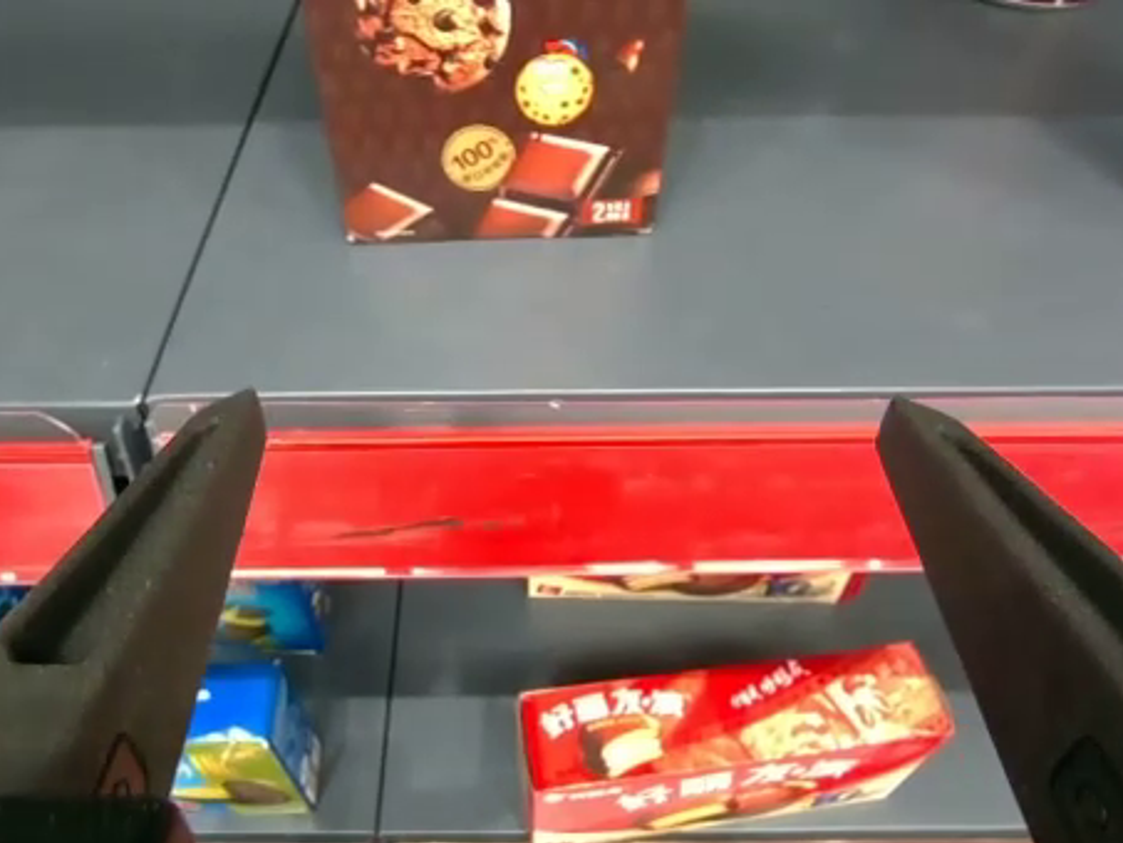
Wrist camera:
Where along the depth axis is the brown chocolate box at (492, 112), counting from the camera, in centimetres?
approximately 20.5 centimetres
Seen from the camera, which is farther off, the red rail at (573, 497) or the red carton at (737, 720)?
the red carton
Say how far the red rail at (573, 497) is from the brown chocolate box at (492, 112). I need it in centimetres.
approximately 10.0 centimetres
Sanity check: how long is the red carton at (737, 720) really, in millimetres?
approximately 227 millimetres
